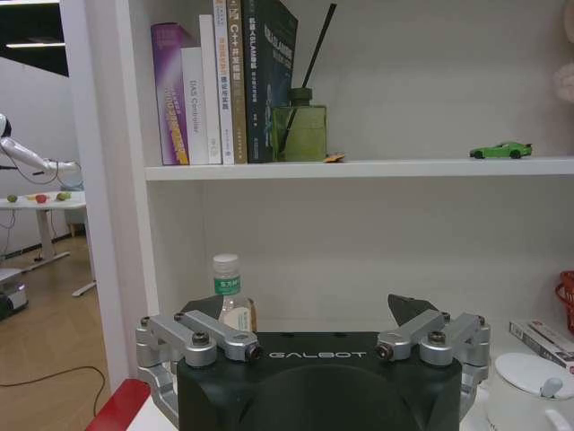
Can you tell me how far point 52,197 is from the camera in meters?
3.07

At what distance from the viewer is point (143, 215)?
49.9 cm

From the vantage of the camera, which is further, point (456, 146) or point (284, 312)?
point (284, 312)

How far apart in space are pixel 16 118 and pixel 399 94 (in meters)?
4.59

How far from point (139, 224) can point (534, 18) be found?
0.75 meters

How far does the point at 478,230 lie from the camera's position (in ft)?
2.31

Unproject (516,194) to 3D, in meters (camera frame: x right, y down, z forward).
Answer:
(0.446, -0.051, 0.686)

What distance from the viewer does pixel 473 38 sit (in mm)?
636

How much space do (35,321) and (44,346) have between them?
16.58 inches

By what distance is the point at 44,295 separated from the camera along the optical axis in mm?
2837

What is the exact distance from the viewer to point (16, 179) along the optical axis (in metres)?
3.84

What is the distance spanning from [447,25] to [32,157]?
111.73 inches

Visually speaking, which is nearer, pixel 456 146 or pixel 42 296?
pixel 456 146

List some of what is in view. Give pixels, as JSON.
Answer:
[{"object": "small bottle", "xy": [229, 297]}]

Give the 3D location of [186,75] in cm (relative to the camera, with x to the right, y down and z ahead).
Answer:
(-14.9, -21.2, 51.5)

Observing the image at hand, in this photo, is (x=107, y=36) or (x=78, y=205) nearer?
(x=107, y=36)

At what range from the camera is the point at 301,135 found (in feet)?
1.88

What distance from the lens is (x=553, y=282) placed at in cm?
71.4
